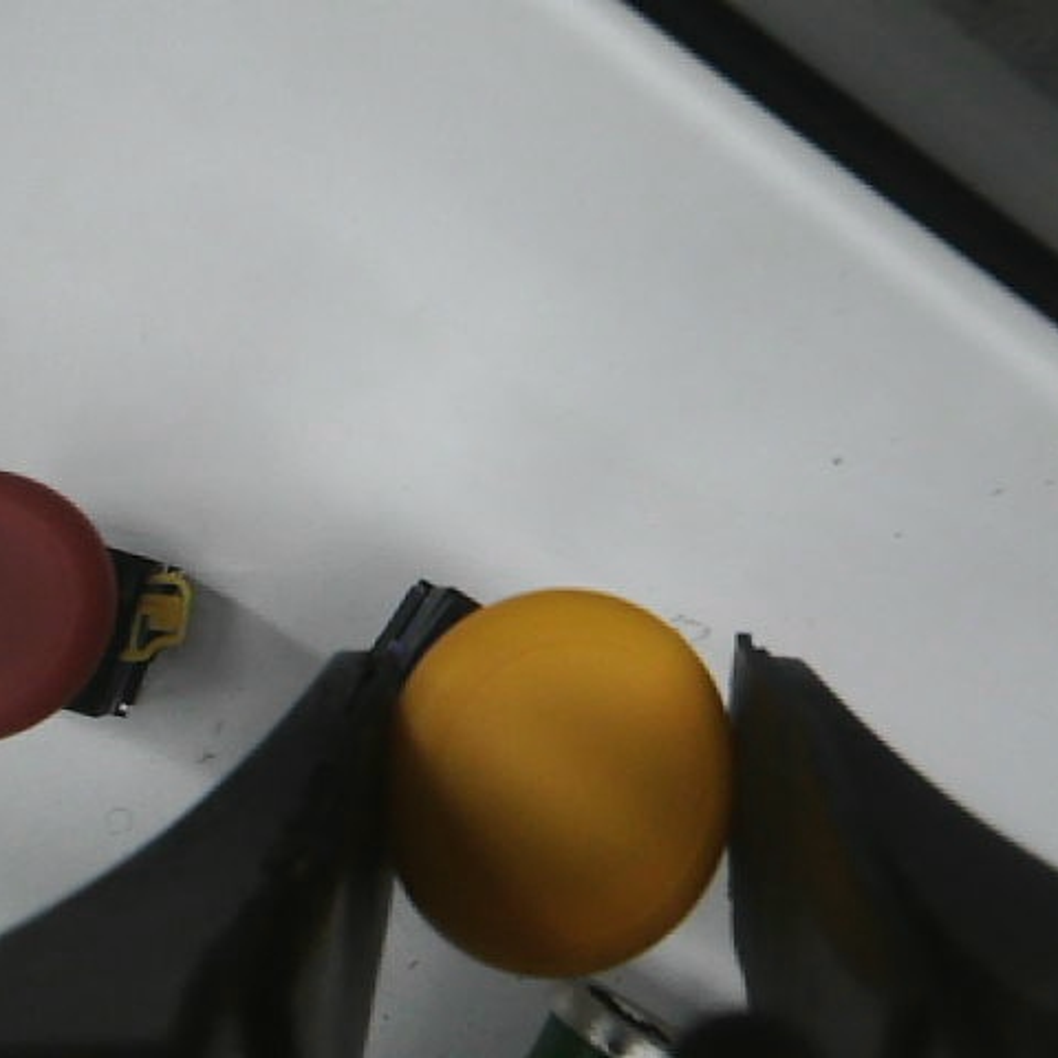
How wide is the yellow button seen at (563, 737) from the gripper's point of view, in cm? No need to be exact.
~4 centimetres.
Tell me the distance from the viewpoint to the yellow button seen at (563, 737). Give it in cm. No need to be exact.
~11 centimetres.
